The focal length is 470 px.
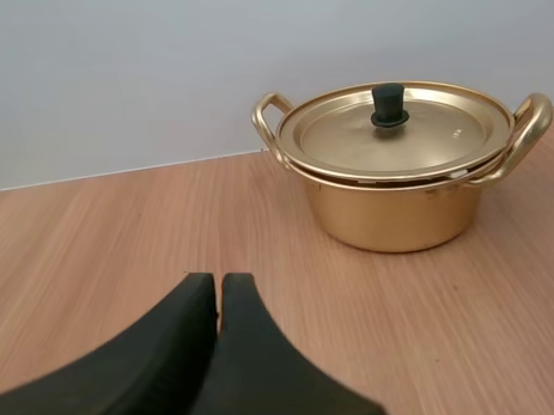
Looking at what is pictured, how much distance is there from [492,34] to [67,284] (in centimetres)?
44.5

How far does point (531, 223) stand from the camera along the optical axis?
1.120ft

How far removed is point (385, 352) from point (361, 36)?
301 millimetres

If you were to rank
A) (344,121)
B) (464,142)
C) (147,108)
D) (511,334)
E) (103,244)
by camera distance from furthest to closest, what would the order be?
(147,108) > (103,244) > (344,121) > (464,142) > (511,334)

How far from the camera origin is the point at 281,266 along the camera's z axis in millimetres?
345

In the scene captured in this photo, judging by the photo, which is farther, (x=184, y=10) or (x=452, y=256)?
(x=184, y=10)

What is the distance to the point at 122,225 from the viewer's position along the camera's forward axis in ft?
1.38

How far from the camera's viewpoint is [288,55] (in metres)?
0.45

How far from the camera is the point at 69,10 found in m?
0.41

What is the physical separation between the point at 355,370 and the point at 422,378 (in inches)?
1.39

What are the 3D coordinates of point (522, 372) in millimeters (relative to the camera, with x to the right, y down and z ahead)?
(127, 85, 247)

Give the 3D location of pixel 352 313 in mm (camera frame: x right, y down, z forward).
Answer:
(47, 66, 297)

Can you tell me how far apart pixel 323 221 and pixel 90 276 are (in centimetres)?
18.8

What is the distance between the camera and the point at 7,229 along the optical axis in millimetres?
447

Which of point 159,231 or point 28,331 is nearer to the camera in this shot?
point 28,331

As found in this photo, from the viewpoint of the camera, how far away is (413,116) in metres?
0.35

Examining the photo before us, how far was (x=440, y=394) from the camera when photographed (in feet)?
0.80

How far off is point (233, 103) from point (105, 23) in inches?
5.64

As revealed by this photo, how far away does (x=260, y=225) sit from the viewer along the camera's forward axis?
390mm

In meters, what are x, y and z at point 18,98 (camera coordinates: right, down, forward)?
(-0.264, -0.111, 0.462)

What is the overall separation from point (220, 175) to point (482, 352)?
0.29m

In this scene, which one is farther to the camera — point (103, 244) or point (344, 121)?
point (103, 244)

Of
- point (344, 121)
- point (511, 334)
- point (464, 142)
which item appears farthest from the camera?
point (344, 121)
